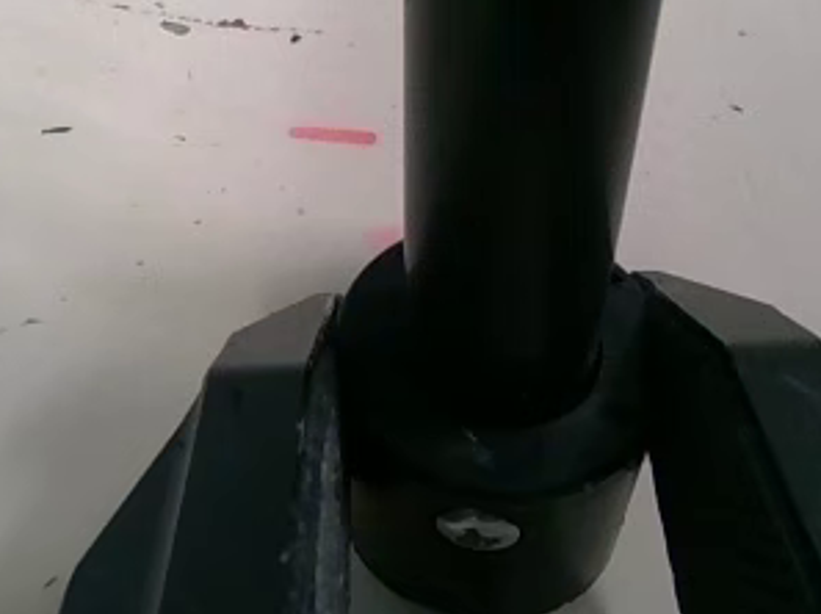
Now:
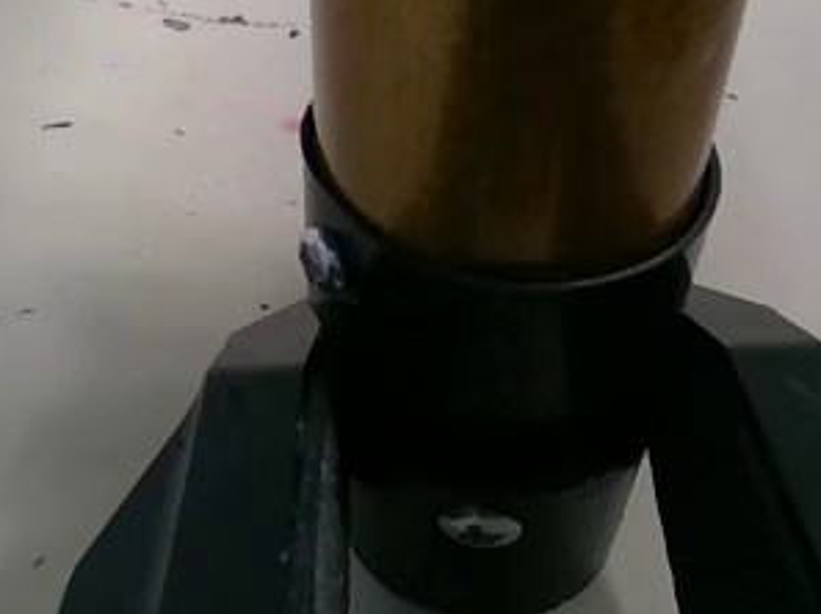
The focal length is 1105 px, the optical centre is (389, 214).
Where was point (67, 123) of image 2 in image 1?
[66, 127]
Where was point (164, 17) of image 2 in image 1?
[162, 20]
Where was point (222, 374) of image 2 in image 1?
on the gripper
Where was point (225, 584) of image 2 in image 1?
on the gripper
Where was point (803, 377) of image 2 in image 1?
on the gripper
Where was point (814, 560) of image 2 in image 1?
on the gripper
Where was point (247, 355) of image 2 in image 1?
on the gripper
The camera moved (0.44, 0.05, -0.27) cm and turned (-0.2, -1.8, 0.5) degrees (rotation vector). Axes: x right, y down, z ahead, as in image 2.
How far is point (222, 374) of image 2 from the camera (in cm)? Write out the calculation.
Same point in image 1: it moves with the camera, so can't triangulate
Estimated depth ≈ 7.3 cm
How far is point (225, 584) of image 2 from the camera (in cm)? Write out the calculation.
Same point in image 1: it moves with the camera, so can't triangulate
Estimated depth ≈ 6.1 cm
